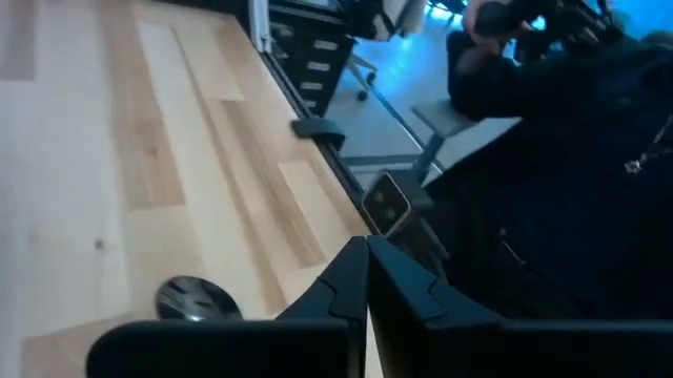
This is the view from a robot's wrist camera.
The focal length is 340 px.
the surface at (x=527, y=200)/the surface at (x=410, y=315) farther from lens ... The surface at (x=527, y=200).
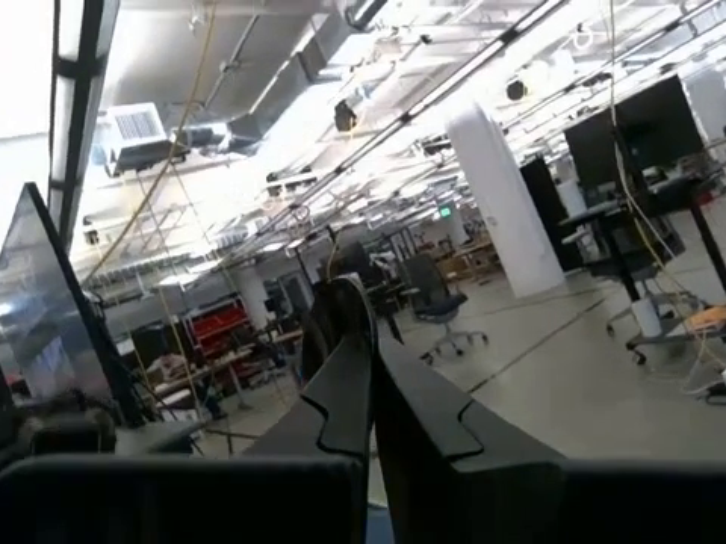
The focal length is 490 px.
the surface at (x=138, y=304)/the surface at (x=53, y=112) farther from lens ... The surface at (x=138, y=304).
